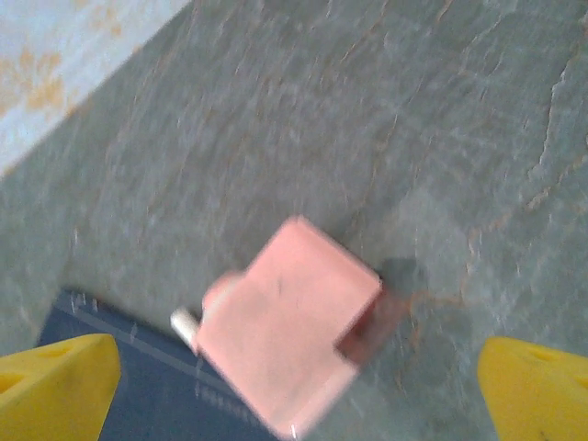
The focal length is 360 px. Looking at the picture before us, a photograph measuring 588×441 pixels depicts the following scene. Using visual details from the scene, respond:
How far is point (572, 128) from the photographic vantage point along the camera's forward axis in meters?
0.18

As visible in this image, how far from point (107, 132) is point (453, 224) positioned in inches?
9.67

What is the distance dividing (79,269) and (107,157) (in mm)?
82

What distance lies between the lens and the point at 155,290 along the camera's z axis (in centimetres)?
23.1

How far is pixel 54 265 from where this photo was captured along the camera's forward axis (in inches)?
10.08

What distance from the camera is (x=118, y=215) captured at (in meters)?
0.25

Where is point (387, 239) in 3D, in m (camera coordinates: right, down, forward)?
(0.050, 0.012, 0.199)

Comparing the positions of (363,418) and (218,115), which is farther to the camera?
(218,115)

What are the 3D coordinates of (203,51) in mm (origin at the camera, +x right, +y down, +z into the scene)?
(-67, -118, 254)

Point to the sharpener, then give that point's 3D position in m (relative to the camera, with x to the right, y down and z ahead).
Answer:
[286, 353], at (-0.005, 0.056, 0.147)

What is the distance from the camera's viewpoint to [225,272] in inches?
8.70

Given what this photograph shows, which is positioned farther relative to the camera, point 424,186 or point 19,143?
point 19,143

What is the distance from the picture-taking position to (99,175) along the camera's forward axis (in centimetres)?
26.0

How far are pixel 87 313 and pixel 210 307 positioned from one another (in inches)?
4.58

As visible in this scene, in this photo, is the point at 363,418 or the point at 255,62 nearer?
the point at 363,418

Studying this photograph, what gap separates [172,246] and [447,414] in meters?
0.18

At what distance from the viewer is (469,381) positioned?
0.18 metres

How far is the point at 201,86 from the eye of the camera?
24.9cm
